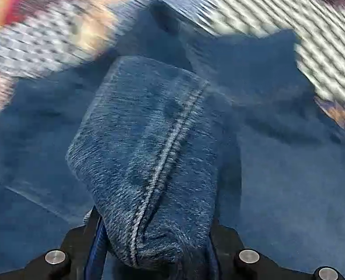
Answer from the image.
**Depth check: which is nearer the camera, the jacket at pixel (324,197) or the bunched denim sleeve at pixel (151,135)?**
the bunched denim sleeve

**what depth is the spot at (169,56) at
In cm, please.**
24.8cm

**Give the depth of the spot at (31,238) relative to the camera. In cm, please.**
20.5cm

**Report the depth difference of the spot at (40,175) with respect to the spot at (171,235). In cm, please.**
14.9cm

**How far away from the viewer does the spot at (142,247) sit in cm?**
8.9cm

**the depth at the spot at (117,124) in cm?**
10.8cm

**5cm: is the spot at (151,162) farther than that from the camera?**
yes

